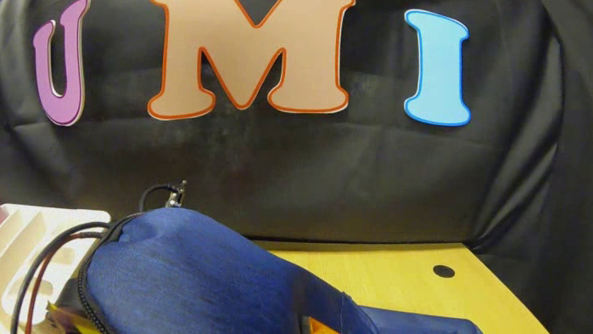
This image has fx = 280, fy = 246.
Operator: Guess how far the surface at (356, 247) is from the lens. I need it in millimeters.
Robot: Around 586 millimeters.
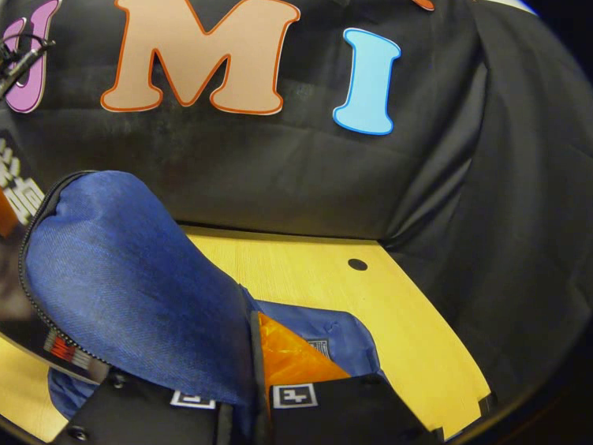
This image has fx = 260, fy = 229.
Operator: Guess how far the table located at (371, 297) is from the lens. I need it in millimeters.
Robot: Around 500 millimeters.
